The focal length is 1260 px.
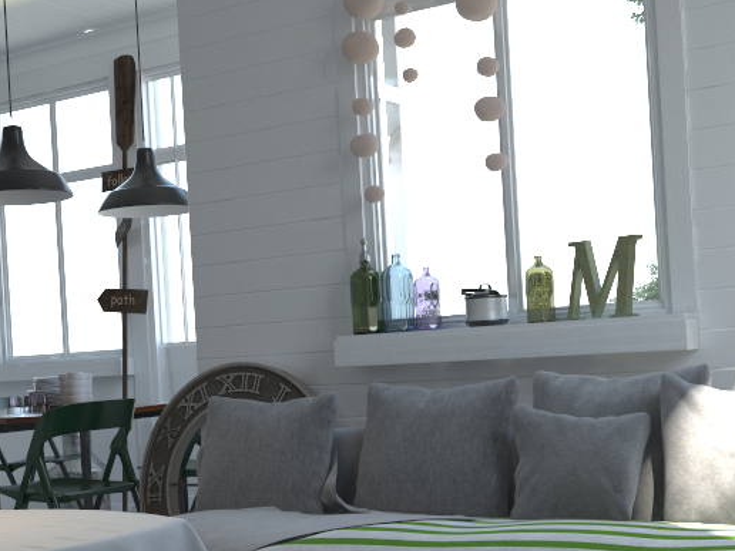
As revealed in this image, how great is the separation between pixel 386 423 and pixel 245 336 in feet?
3.92

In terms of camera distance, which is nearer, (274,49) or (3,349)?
(274,49)

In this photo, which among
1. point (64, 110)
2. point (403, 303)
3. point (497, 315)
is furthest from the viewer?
point (403, 303)

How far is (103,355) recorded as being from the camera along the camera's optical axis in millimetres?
9397

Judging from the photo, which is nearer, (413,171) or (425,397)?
(425,397)

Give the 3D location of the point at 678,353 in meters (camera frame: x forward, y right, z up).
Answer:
(4.90, 1.16, -0.30)

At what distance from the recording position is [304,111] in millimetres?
5739

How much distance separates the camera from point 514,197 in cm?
531

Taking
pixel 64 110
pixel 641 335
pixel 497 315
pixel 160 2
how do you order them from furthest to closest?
1. pixel 64 110
2. pixel 160 2
3. pixel 497 315
4. pixel 641 335

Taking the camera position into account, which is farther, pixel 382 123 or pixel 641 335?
pixel 382 123

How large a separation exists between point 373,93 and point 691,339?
1.77 meters

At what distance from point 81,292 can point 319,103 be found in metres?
4.40

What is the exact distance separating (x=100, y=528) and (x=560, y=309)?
8.09 feet

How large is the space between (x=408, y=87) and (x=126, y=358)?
162 inches

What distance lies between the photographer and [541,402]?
183 inches

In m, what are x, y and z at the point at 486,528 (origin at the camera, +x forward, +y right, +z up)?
(4.18, 0.39, -0.84)

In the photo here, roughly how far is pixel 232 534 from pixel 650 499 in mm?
1427

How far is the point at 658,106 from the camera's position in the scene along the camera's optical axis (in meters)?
4.99

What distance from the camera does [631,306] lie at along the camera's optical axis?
4.93 m

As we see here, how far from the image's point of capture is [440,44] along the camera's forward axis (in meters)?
5.50

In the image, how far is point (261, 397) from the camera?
18.7 ft

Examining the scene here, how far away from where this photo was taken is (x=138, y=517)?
350 centimetres

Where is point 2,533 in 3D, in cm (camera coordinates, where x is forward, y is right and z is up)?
(326, -97, -69)
